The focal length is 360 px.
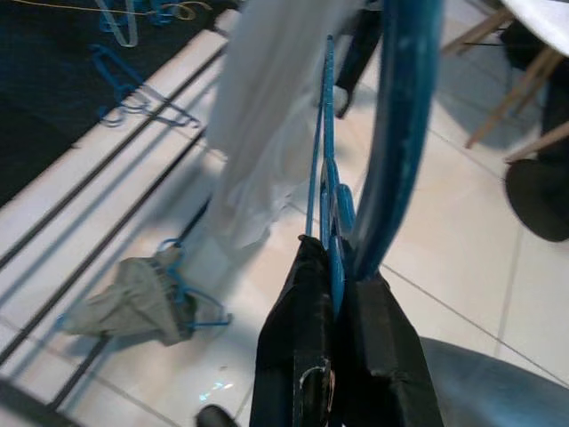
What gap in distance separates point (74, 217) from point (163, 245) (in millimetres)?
200

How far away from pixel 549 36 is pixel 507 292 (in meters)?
0.746

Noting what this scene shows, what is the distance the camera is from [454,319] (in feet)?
3.426

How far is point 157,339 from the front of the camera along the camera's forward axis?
2.514 feet

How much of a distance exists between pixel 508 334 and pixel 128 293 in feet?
3.479

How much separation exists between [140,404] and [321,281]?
2.594 feet

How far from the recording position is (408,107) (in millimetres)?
76

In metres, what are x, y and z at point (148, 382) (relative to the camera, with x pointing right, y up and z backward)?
(-0.283, -0.345, -0.728)

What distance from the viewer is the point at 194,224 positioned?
0.870 m

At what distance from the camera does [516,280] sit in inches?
45.80

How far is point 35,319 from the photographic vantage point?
67.6 cm

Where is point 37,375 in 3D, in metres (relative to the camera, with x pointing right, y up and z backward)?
(-0.464, -0.305, -0.669)

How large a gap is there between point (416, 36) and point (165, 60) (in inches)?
43.29

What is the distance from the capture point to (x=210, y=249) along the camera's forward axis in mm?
878

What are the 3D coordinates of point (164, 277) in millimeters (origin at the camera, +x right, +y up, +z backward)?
(-242, -131, -710)

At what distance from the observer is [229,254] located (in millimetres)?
887

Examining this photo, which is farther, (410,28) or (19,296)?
(19,296)

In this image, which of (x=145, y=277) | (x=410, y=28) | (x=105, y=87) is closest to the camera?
(x=410, y=28)

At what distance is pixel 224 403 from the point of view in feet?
2.472

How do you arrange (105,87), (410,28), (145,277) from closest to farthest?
1. (410,28)
2. (145,277)
3. (105,87)

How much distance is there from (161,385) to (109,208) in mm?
404

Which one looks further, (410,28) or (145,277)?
(145,277)

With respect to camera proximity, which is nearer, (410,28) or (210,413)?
(410,28)
